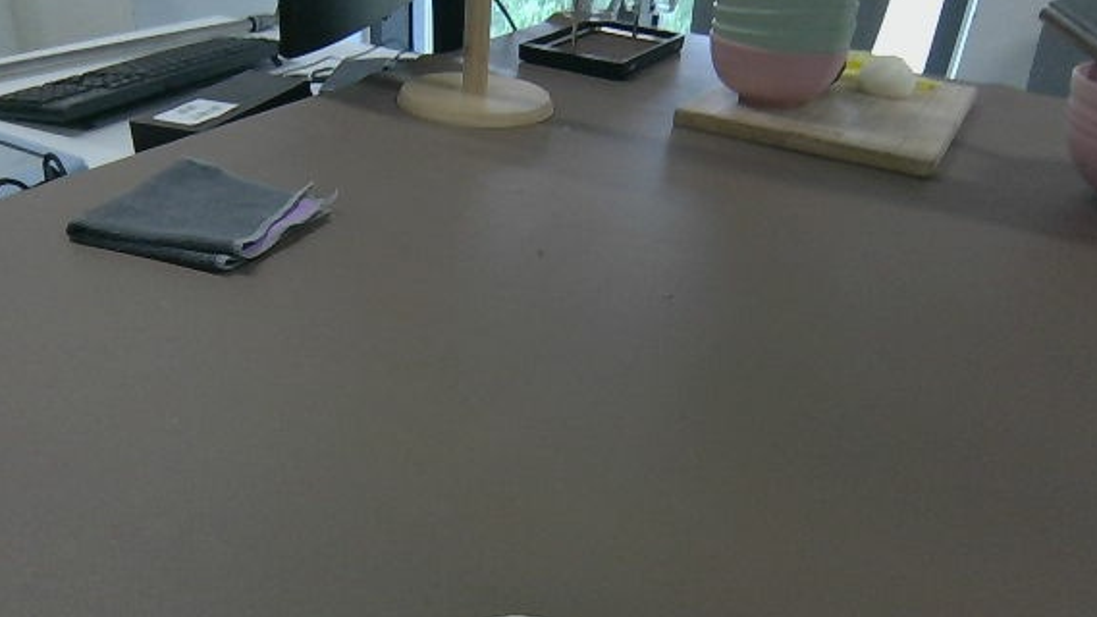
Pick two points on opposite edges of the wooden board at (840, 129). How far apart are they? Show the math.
Real size ≈ 24.7 cm
Opposite edges: (695, 129), (957, 129)
Apparent size = 957 − 695 = 262 px
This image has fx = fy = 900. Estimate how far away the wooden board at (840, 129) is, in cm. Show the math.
Depth = focal length × real size / apparent size = 900 × 24.7 / 262 = 84.8 cm
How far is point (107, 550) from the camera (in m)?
0.341
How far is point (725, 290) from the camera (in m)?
0.562
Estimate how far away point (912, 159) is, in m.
0.763
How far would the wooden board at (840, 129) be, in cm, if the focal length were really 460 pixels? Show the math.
Depth = focal length × real size / apparent size = 460 × 24.7 / 262 = 43.4 cm
